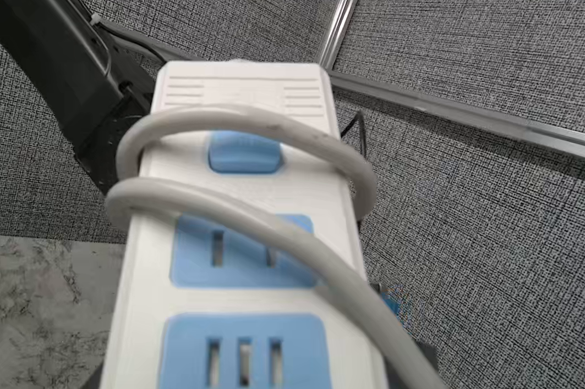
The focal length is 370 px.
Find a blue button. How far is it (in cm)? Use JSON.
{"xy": [244, 152], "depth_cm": 10.6}
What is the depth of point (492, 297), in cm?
56.9
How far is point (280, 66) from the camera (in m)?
0.126
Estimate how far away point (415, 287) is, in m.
0.673
